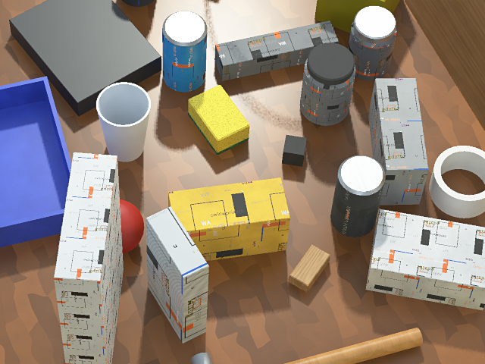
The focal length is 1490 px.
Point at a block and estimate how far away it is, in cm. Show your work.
Location: (309, 268)
Edge pixels: (296, 286), (322, 250)
Span in pixels = √((322 - 296)² + (286 - 250)²) = 44 px
Physical span ≈ 6.4 cm
Distance from the camera = focal length × physical span / span in pixels = 1490 × 6.4 / 44 = 216.7 cm
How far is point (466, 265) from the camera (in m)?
2.055
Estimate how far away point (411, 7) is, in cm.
277.1
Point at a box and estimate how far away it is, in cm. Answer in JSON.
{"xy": [176, 274], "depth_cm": 191.1}
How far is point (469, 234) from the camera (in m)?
2.081
